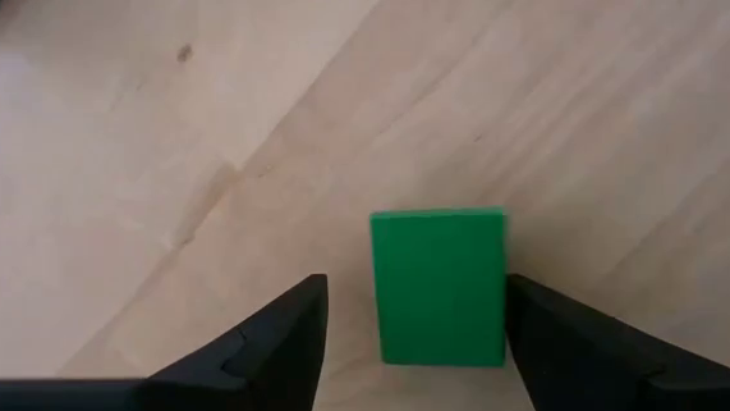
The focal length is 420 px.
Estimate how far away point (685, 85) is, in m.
0.10
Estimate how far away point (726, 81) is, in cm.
9.9
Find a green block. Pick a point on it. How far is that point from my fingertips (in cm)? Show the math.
Where the fingertips would meet: at (411, 297), depth ≈ 11.0 cm
Green block: at (439, 256), depth ≈ 9.5 cm
Ahead = object depth − fingertip depth = 9.5 − 11.0 = -1.5 cm
Right of the fingertips ≈ 0.5 cm
Down from the fingertips ≈ -1.2 cm
Straight-line distance = √(ahead² + right² + down²) = √((-1.5)² + 0.5² + (-1.2)²) = 2.0 cm
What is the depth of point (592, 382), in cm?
6.6
